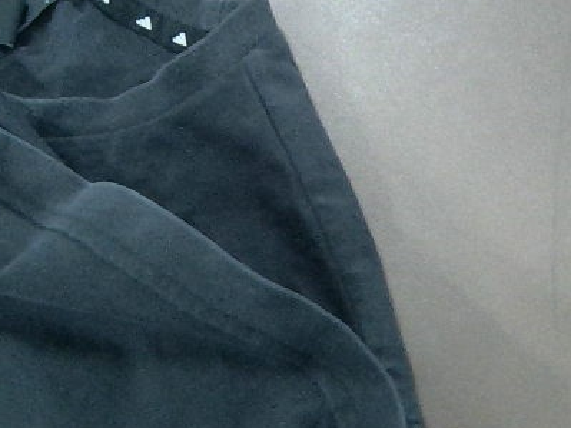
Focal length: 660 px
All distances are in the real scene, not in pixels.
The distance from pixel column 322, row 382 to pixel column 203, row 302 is four centimetres.
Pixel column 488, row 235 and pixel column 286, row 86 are eight centimetres apart.
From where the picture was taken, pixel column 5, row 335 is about twenty-two centimetres away.
